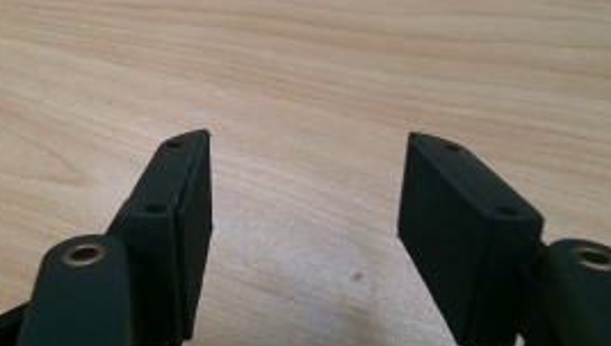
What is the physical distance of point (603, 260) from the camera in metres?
0.072

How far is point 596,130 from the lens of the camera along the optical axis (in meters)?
0.165

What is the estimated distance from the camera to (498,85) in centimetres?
17.5

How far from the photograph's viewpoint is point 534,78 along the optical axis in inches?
6.98

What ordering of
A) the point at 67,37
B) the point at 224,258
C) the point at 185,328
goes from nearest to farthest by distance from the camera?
the point at 185,328 < the point at 224,258 < the point at 67,37

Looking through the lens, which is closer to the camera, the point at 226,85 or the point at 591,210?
the point at 591,210

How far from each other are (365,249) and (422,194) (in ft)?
0.152

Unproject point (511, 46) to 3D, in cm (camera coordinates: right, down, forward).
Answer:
(7.5, -4.7, 18.7)

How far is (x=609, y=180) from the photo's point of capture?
15.4cm

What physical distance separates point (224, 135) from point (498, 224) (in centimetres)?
10.2

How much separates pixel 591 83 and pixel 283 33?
11.0 centimetres

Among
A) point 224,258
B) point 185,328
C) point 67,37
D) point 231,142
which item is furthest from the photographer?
point 67,37

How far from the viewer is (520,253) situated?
2.97 inches

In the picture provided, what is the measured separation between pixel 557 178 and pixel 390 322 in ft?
0.228

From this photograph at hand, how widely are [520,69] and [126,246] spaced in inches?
6.17

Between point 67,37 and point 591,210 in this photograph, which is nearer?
point 591,210

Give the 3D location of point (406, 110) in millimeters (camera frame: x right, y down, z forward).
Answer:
(33, -21, 167)

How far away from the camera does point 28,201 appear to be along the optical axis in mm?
142

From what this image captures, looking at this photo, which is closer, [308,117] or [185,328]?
[185,328]

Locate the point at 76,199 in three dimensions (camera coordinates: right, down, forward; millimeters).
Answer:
(-69, 8, 144)

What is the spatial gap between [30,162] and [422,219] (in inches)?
4.83

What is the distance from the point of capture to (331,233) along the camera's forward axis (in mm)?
140

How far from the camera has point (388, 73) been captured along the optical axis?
0.177m
